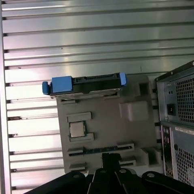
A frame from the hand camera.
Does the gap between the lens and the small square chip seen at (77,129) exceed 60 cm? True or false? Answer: false
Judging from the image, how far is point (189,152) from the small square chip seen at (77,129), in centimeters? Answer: 21.9 cm
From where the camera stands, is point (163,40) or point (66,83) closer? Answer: point (66,83)
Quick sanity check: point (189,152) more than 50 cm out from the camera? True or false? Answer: false
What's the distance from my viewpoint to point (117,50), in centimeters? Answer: 38.5 cm
